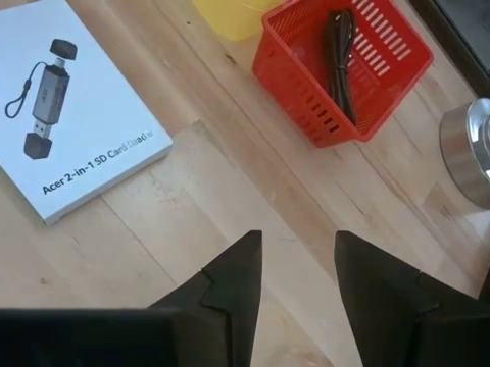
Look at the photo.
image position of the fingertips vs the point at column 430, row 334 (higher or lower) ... higher
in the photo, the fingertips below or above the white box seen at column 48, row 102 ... below
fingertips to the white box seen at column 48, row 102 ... 16.6 cm
